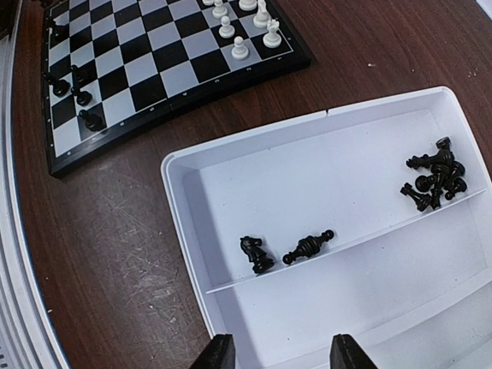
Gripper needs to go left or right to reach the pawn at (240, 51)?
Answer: Left
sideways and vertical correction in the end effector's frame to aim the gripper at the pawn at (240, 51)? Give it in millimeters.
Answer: Left 37 mm and up 110 mm
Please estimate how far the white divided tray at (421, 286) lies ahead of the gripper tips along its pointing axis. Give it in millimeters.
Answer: Approx. 118 mm
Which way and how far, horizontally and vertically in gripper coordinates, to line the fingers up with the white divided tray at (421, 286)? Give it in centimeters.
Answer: Right 12.8 cm and down 8.2 cm
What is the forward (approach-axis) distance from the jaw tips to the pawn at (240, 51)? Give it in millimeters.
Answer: Approx. 217 mm
